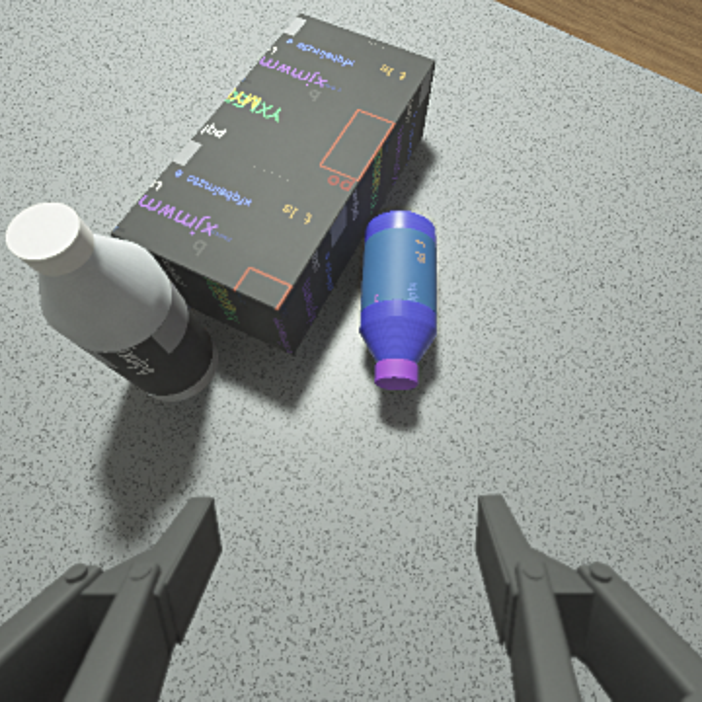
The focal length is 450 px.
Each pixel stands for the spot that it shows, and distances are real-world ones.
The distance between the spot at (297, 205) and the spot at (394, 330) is 109 mm.
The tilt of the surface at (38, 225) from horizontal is 0 degrees.
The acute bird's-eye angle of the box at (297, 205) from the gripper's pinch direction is 64 degrees.
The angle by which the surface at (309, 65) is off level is 0 degrees.
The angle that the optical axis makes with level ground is 68 degrees.
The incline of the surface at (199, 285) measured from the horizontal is 89 degrees.
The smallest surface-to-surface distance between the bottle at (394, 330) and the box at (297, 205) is 8 mm.
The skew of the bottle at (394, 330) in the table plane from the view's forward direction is 5 degrees.
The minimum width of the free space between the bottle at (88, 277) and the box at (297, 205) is 12 mm.
